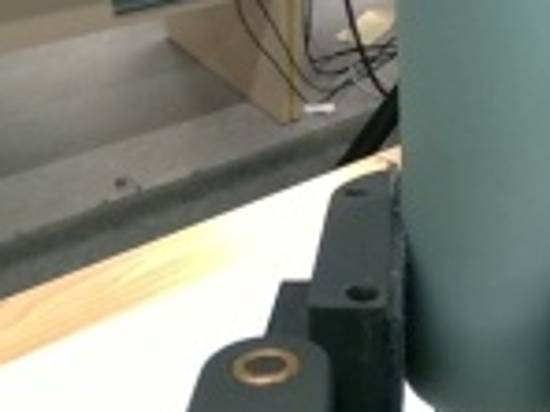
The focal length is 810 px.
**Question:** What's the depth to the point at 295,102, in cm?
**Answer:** 182.7 cm

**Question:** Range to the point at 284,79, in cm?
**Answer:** 177.7 cm

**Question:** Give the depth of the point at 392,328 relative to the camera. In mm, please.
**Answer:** 77 mm

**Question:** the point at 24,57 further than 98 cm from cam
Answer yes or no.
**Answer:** yes

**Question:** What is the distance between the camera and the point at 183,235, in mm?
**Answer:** 595 mm

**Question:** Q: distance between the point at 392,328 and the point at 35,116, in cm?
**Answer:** 191.1 cm

